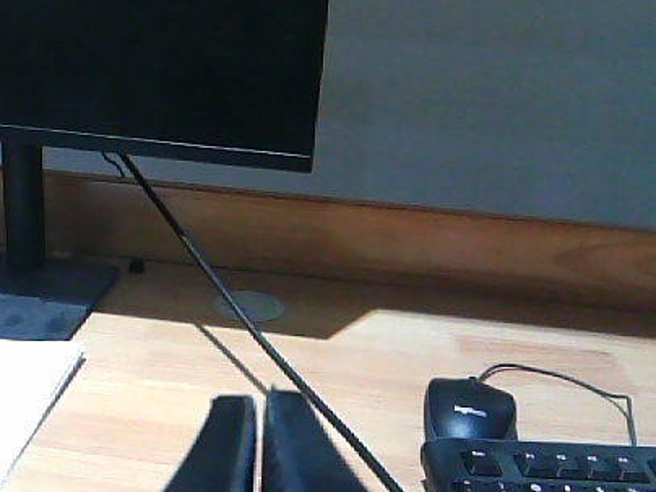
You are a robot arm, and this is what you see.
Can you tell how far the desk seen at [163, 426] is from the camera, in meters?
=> 0.54m.
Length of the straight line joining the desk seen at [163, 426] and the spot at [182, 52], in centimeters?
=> 27cm.
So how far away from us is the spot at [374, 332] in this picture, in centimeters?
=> 72cm.
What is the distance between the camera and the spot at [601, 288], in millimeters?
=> 822mm.
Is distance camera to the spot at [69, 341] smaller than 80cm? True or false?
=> True.
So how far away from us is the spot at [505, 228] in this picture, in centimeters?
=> 80cm.
